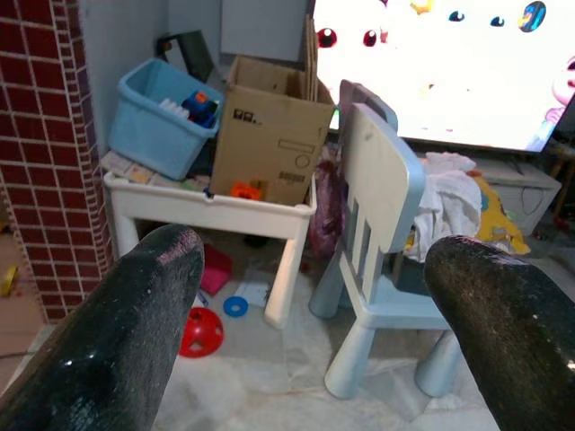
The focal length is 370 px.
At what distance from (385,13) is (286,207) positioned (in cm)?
88.5

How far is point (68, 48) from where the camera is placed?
24.12 inches

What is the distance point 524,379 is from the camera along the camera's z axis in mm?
65

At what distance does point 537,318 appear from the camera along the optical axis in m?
0.064

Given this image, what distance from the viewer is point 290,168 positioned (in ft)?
3.046

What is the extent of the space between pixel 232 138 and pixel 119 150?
281 millimetres

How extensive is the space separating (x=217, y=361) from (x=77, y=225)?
478 mm

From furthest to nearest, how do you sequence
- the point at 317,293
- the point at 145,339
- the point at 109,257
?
1. the point at 317,293
2. the point at 109,257
3. the point at 145,339

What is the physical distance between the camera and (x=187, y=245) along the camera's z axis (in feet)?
0.300

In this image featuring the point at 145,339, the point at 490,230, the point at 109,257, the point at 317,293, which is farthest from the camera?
the point at 317,293

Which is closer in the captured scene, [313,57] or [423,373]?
[313,57]

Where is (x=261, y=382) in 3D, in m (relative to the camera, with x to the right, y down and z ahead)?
(-0.073, 0.414, 0.929)

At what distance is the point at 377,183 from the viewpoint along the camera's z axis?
70.5 cm

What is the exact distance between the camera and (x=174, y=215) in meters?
0.870

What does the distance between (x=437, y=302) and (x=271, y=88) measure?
3.620ft

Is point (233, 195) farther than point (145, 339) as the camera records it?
Yes

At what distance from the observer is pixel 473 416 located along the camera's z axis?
0.946m

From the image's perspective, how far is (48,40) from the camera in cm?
59.6

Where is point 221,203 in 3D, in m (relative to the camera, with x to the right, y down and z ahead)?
(-0.160, -0.035, 0.848)

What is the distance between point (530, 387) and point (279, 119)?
0.840 m

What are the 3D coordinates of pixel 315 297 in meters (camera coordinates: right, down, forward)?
(0.076, 0.240, 1.116)

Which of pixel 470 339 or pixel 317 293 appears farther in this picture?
pixel 317 293

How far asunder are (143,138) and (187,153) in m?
0.107
